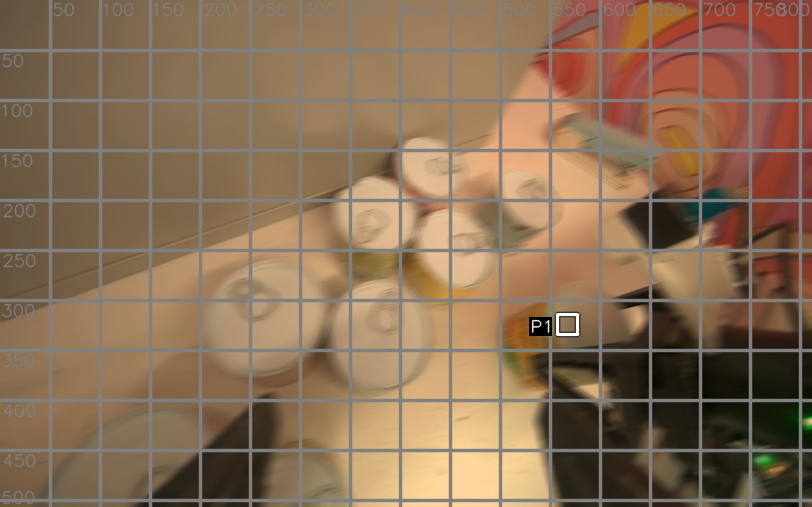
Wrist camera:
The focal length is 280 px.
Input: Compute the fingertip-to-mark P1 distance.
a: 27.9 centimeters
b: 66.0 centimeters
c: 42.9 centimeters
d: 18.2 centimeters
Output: d
